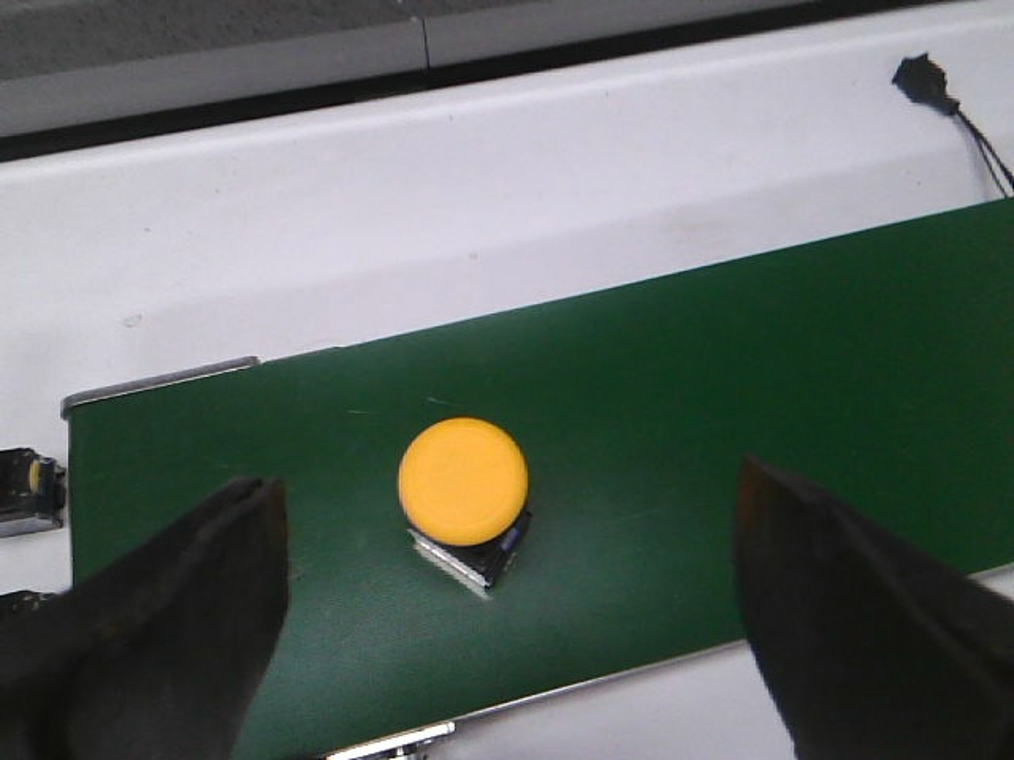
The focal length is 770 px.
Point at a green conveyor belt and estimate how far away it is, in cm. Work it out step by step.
Location: (850, 360)
Opposite edges: (526, 309), (606, 672)
Apparent size = √((606 - 526)² + (672 - 309)²) = 372 px
Physical size ≈ 14.5 cm
Depth = focal length · physical size / apparent size = 770 · 14.5 / 372 = 30.0 cm
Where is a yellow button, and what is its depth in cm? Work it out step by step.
Location: (463, 474)
Opposite edges: (398, 482), (526, 482)
Apparent size = 526 - 398 = 128 px
Physical size ≈ 3.9 cm
Depth = focal length · physical size / apparent size = 770 · 3.9 / 128 = 23.5 cm
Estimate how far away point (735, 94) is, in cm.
47.1
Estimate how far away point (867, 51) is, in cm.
48.5
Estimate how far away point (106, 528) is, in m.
0.29
